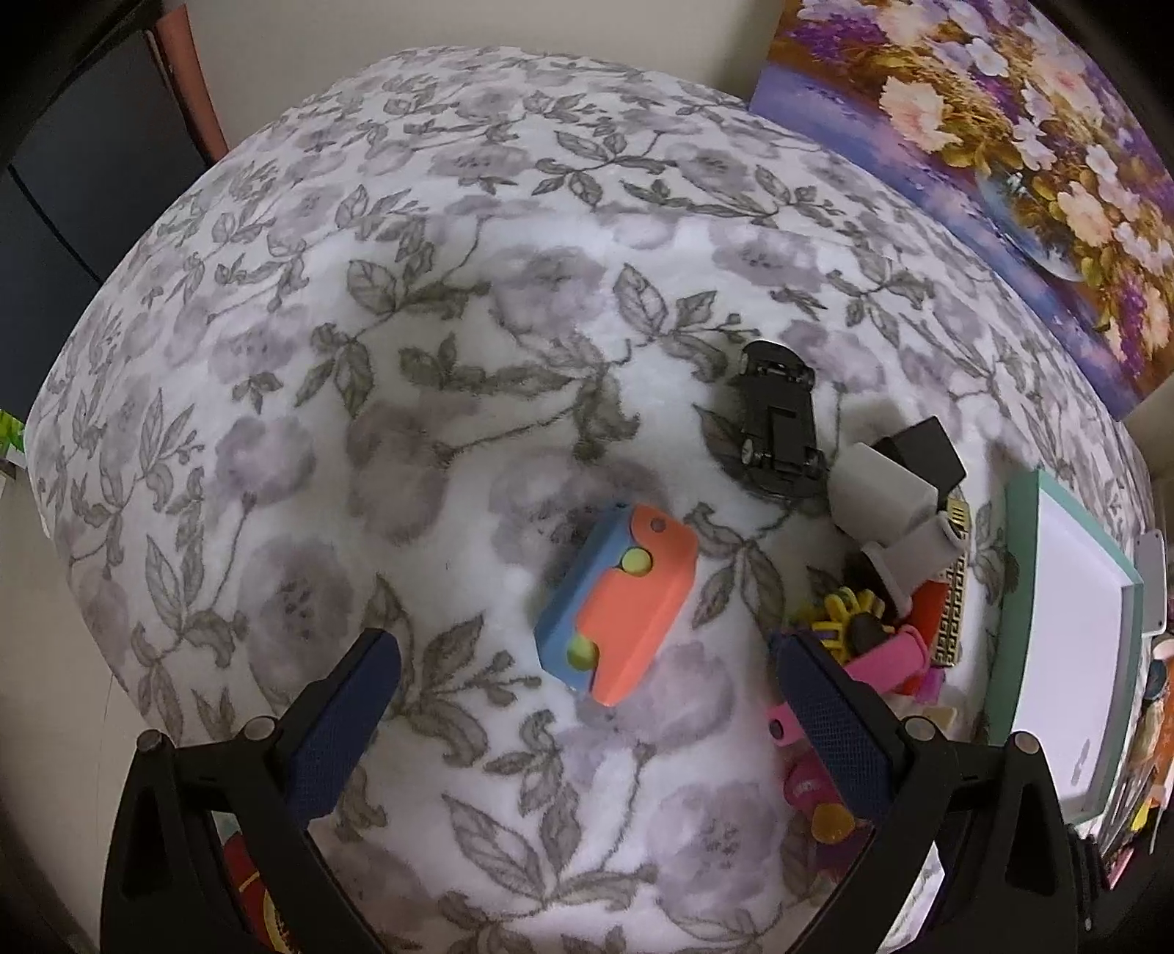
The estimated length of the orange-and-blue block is 0.068 meters.
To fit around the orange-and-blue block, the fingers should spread 0.041 meters.
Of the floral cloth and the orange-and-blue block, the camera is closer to the orange-and-blue block.
